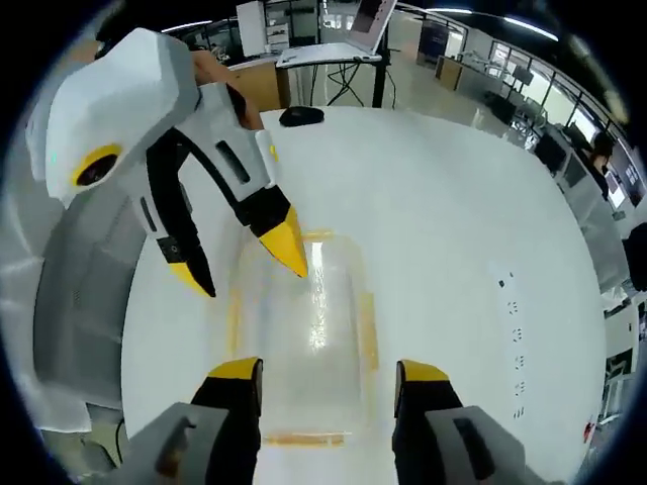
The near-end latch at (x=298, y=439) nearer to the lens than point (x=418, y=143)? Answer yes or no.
yes
